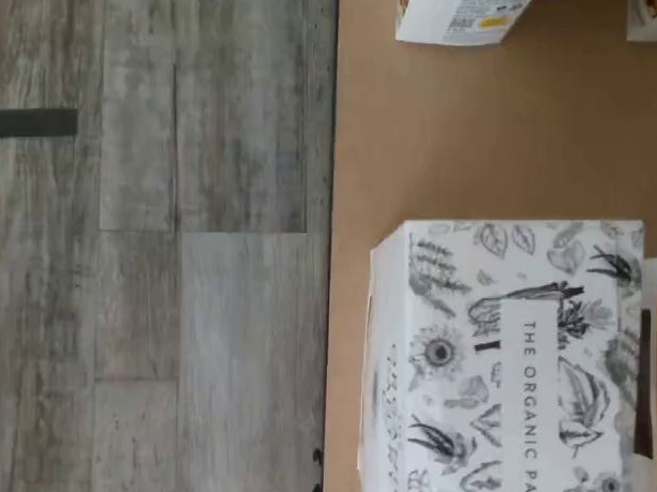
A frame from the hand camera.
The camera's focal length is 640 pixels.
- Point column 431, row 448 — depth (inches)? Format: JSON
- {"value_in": 6.6}
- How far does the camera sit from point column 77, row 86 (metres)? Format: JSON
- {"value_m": 0.432}
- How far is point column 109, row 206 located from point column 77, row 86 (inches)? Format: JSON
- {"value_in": 3.2}
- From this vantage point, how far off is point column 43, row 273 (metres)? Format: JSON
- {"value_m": 0.425}
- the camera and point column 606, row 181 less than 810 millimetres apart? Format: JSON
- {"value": true}
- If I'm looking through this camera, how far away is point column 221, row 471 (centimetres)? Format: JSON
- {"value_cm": 41.9}
